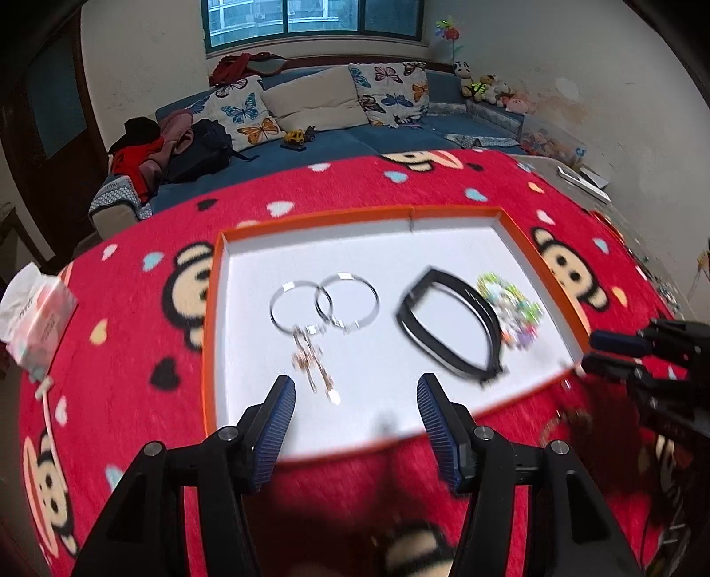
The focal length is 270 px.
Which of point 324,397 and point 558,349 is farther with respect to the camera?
point 558,349

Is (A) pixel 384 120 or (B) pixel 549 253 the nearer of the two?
(B) pixel 549 253

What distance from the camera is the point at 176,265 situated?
24.3cm

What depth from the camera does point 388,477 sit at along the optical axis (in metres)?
0.146

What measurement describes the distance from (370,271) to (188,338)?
168 millimetres

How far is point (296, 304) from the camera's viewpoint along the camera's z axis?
0.214 m

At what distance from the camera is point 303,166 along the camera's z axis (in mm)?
1036

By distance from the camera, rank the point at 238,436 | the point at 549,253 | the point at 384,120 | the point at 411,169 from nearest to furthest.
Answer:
the point at 238,436 < the point at 549,253 < the point at 411,169 < the point at 384,120

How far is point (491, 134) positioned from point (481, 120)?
0.323 metres

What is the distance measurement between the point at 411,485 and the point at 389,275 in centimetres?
16.8

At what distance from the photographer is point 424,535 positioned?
0.122 meters

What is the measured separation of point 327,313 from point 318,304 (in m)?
0.011

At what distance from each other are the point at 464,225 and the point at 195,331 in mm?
290

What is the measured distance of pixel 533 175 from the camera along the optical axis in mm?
403

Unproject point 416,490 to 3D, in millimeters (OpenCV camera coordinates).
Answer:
(38, 114, 141)

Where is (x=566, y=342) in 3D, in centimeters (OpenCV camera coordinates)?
(20.2, 3.3, 20.4)

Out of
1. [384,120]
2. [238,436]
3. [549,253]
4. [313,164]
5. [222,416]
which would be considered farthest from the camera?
[384,120]

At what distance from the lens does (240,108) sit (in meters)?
1.115

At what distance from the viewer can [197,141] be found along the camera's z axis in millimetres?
968

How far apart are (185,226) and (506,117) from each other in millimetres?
2129

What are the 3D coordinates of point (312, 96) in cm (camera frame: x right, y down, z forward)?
(-26.1, -126.1, 124.8)

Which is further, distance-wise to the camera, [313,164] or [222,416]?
[313,164]

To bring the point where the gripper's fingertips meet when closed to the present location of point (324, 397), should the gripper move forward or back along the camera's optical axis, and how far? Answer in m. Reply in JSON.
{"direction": "forward", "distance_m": 0.044}

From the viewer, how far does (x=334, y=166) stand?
358 millimetres

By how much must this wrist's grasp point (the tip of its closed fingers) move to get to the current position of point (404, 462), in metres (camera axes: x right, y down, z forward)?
(0.031, 0.063, 0.022)

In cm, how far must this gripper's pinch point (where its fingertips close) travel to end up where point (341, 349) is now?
6.5

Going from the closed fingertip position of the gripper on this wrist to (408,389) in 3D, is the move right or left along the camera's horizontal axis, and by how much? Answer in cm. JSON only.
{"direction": "right", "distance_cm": 3.6}
